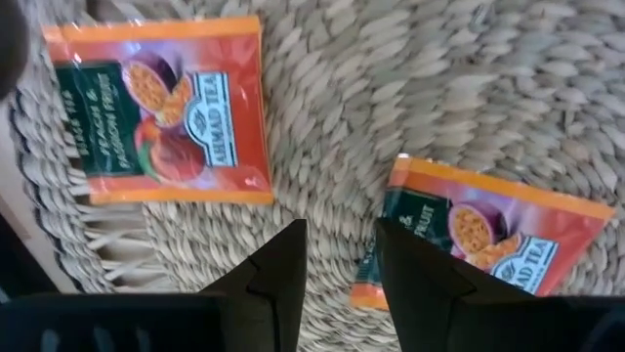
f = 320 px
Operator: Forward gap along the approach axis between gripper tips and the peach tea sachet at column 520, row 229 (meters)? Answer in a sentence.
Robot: Moving straight along its axis, the tool tip reaches the level of the peach tea sachet at column 520, row 229 after 0.008m.
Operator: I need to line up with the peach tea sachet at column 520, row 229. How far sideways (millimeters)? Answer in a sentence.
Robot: The TCP must translate sideways to align with the peach tea sachet at column 520, row 229, by 67mm to the right.
